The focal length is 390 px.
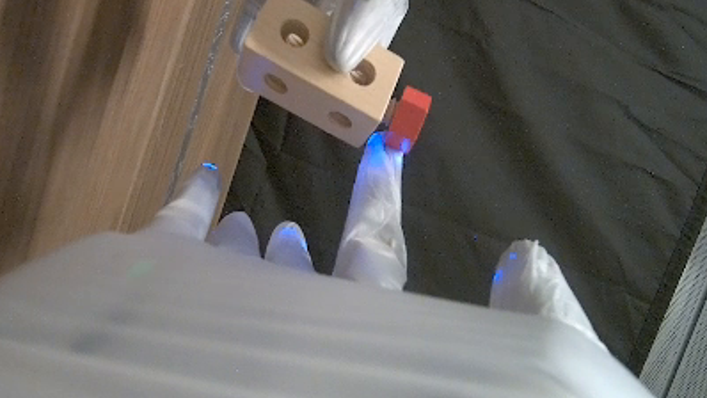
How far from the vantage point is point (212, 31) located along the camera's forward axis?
38.3 centimetres

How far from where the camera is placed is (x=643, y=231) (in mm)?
747

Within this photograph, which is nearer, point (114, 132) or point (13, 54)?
point (13, 54)

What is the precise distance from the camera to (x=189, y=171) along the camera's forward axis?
0.449m

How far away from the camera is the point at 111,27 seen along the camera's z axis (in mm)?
237

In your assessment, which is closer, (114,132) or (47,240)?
(47,240)

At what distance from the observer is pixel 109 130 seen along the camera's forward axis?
271mm

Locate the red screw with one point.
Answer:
(413,116)

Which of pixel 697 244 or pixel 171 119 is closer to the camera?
pixel 171 119

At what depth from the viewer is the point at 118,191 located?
0.309 m

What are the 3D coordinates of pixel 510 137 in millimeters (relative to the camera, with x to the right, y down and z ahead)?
(274, -99, 709)

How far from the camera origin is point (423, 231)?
71.0 centimetres

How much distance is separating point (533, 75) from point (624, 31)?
0.172 metres

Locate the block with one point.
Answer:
[325,77]

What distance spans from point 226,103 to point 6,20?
0.331 meters

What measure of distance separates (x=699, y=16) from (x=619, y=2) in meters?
0.146

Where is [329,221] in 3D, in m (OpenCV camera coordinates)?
(-0.043, 0.036, 0.686)

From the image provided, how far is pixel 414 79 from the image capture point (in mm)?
685

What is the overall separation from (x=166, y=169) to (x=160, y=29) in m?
0.137
